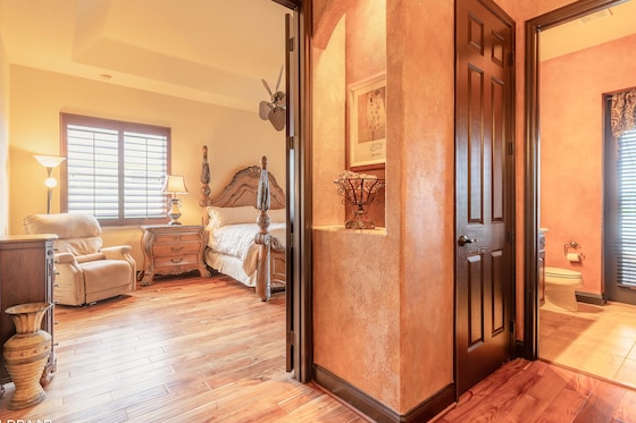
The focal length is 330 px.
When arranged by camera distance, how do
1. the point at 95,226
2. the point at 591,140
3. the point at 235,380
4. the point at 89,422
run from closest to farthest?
the point at 89,422 → the point at 235,380 → the point at 591,140 → the point at 95,226

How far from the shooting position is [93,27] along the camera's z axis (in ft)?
12.3

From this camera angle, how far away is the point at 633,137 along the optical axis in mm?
3570

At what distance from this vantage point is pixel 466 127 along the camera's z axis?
1953 mm

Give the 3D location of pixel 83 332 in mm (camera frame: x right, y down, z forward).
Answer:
(-2112, 1093, 3049)

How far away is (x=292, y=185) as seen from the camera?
2.16 meters

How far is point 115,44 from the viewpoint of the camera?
4305 millimetres

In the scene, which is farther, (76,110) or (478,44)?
(76,110)

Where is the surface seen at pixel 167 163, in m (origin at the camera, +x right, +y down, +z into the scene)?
(-2.42, -0.77, 5.37)

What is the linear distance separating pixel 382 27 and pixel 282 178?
15.6 ft

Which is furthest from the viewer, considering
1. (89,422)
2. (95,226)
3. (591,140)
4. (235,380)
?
(95,226)

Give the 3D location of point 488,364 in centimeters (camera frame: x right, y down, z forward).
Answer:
(113, 101, 217)

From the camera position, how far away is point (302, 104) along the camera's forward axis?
2.06 meters

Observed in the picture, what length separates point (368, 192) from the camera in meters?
1.93

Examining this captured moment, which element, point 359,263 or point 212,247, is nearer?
point 359,263

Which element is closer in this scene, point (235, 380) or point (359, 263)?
point (359, 263)

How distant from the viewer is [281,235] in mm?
4273

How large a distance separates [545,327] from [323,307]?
230 centimetres

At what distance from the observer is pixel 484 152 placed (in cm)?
212

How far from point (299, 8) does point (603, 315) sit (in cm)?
401

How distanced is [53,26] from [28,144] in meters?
1.74

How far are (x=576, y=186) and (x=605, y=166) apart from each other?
357mm

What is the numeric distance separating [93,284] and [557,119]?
19.0 ft
